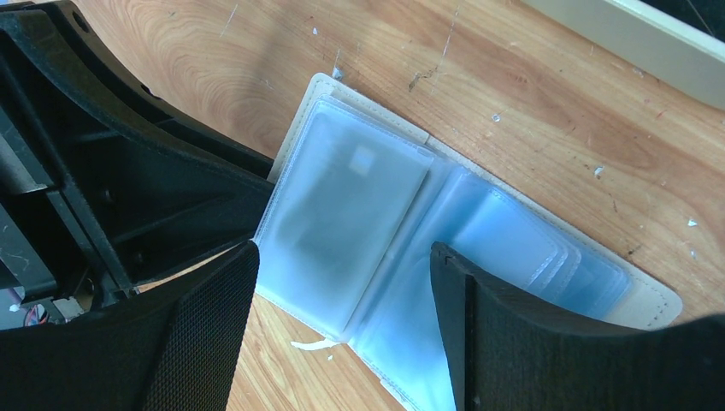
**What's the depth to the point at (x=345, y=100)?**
That's 15.7 centimetres.

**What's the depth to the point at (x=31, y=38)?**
That's 10.5 centimetres.

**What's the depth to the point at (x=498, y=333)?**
That's 7.7 centimetres.

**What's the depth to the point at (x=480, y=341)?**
That's 8.8 centimetres.

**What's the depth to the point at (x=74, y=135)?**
That's 12.3 centimetres.

